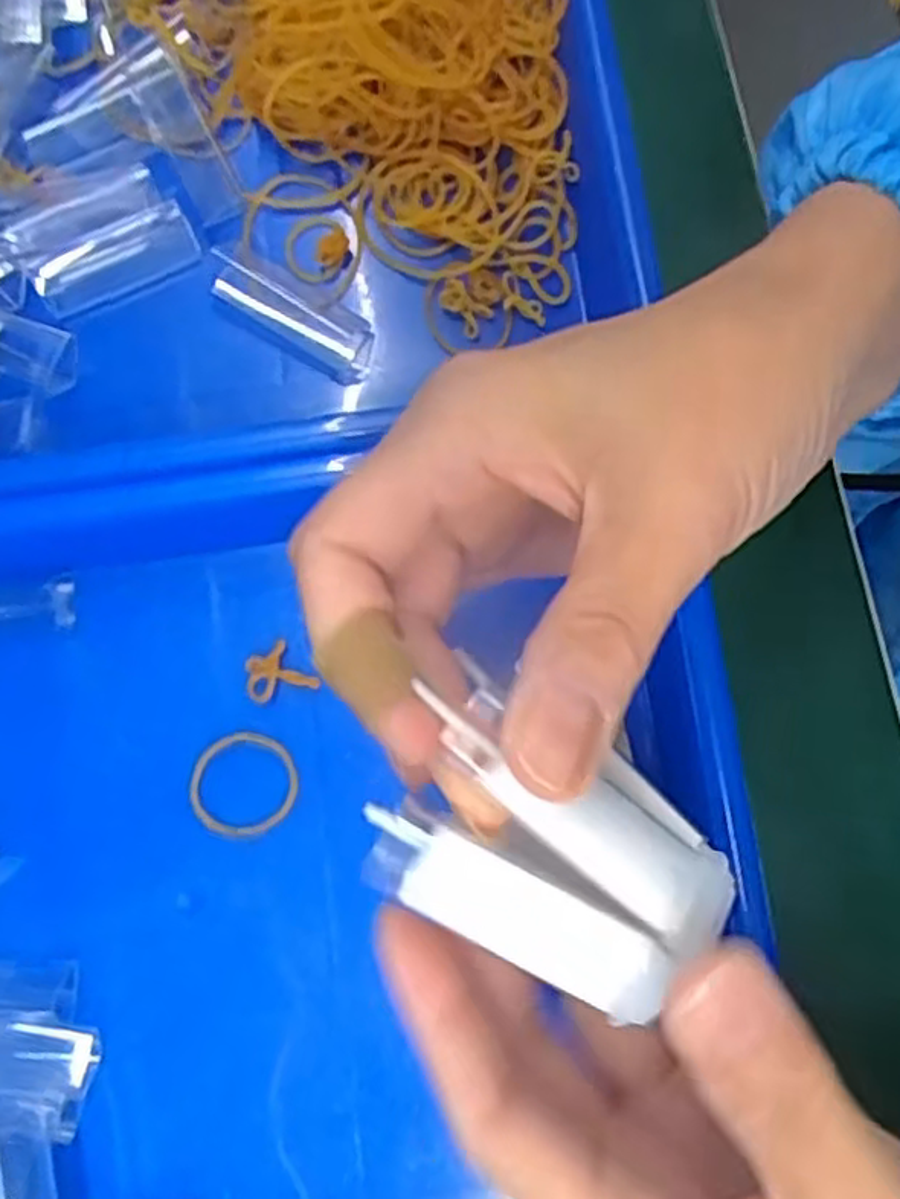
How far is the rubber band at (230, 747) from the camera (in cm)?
28.7
